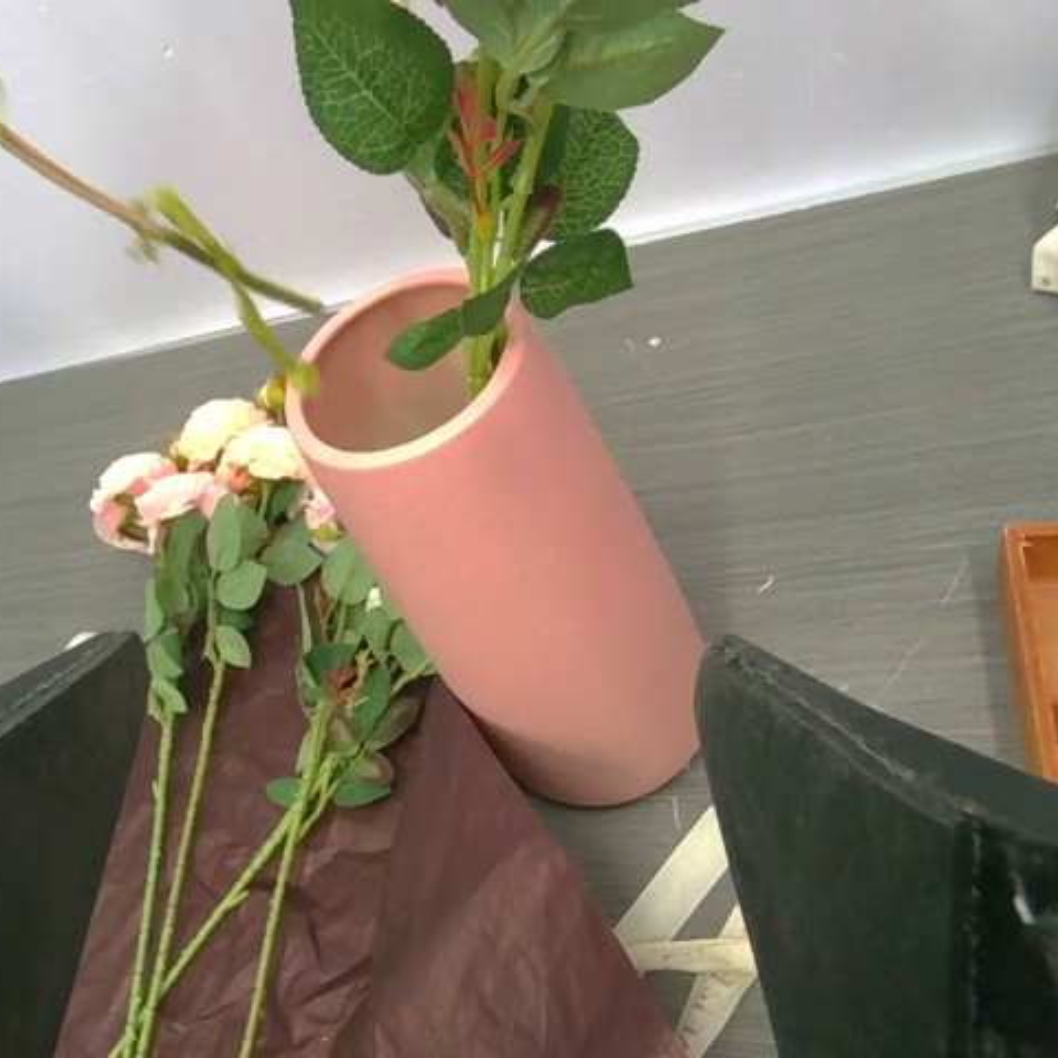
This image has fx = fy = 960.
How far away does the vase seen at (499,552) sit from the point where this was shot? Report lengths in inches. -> About 12.7 in.
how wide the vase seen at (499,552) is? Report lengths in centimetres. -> About 9.6 cm.
